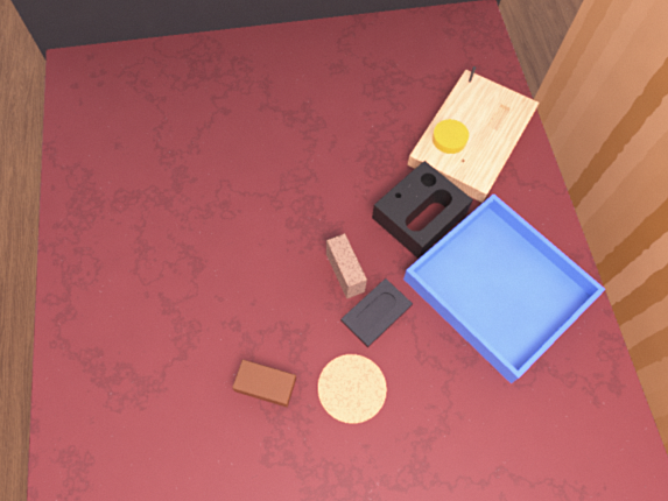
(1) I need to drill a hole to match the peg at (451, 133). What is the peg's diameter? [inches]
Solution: 2 inches
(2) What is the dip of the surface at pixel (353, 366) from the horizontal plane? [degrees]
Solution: 0°
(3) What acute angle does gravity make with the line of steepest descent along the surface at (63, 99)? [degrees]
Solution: 90°
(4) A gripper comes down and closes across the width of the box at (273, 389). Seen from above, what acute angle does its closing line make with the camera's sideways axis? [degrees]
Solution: 77°
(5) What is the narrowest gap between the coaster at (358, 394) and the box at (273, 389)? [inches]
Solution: 1 inch
